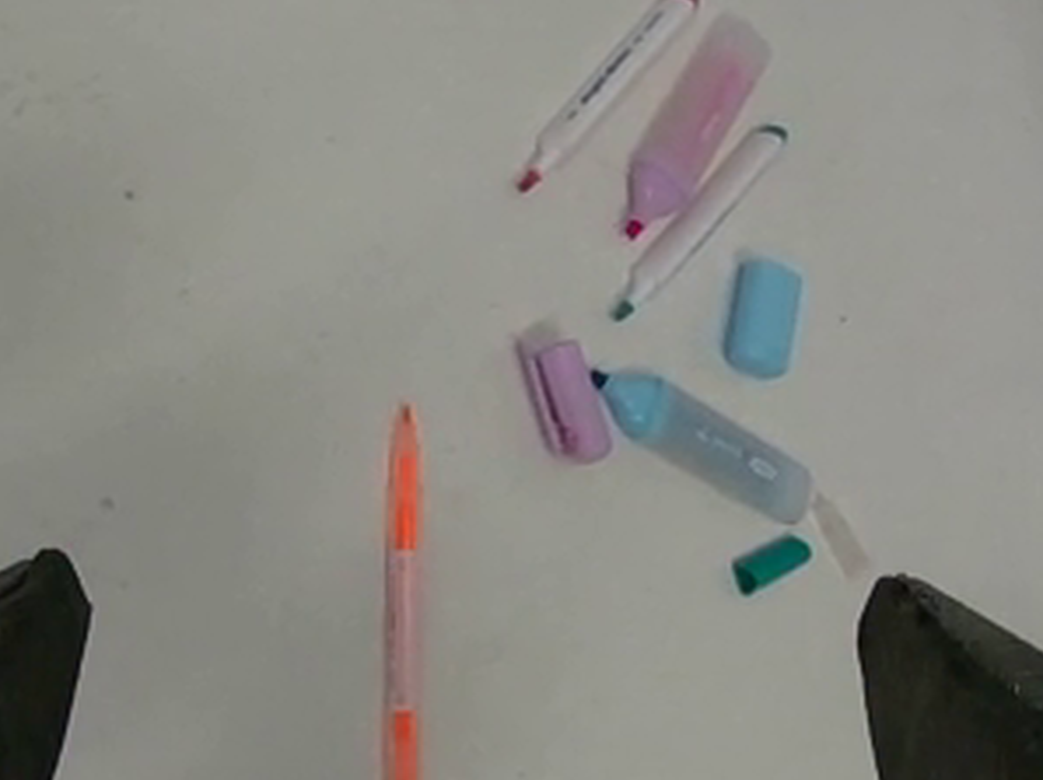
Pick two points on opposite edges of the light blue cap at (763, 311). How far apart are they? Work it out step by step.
True span ≈ 4.4 cm
Edge pixels: (754, 374), (771, 260)
Apparent span = √((771 - 754)² + (374 - 260)²) = 115 px
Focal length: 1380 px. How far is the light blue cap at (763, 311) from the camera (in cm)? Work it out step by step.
Distance from the camera = focal length · true span / apparent span = 1380 · 4.4 / 115 = 52.8 cm
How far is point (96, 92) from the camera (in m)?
0.39
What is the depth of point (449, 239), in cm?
44.4
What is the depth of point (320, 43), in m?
0.42
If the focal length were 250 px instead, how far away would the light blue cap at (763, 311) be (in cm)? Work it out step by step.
Distance from the camera = focal length · true span / apparent span = 250 · 4.4 / 115 = 9.6 cm
